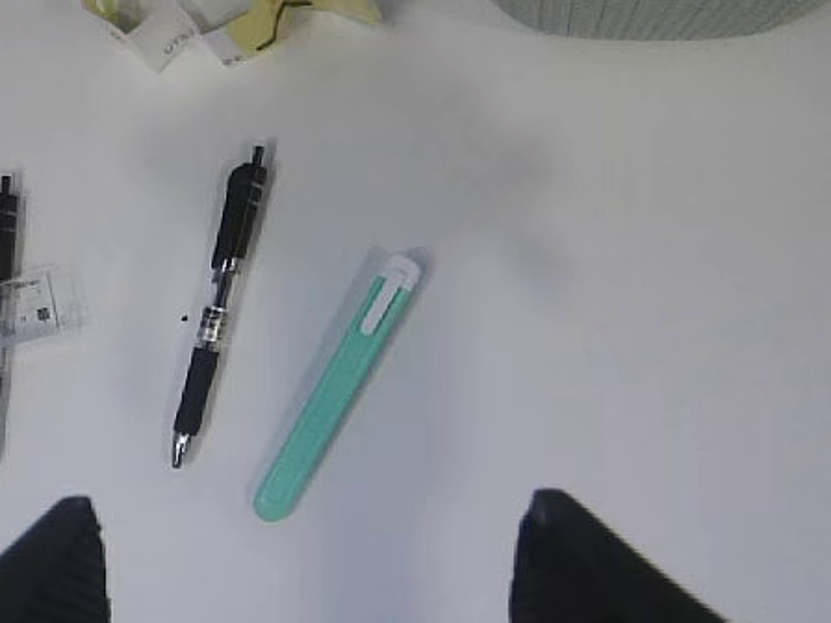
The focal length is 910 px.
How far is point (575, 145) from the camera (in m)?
0.384
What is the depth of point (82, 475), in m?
0.416
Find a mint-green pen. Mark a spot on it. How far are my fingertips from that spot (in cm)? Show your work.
Where the fingertips would meet: pixel (301, 521), depth ≈ 12.1 cm
Mint-green pen: pixel (388, 295), depth ≈ 38.1 cm
Forward = object depth − fingertip depth = 38.1 − 12.1 = 26.0 cm
Right of the fingertips ≈ 3.4 cm
Down from the fingertips ≈ -4.0 cm
Distance = √(forward² + right² + down²) = √(26.0² + 3.4² + (-4.0)²) = 26.5 cm
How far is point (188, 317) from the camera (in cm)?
41.1
